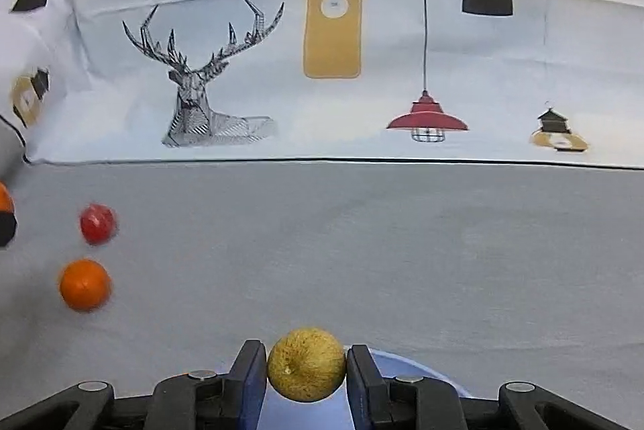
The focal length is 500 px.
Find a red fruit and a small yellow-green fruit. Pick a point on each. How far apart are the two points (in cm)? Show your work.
Red fruit: at (96, 219), depth ≈ 39.6 cm
Small yellow-green fruit: at (305, 364), depth ≈ 14.0 cm
Offset in the image plane ≈ 18.3 cm
Depth offset = 39.6 - 14.0 = 25.6 cm
Straight-line distance = √(offset in the image plane² + depth offset²) = √(18.3² + 25.6²) = 31.5 cm
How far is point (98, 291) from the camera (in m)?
0.344
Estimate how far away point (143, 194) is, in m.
0.457
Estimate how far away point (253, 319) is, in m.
0.334
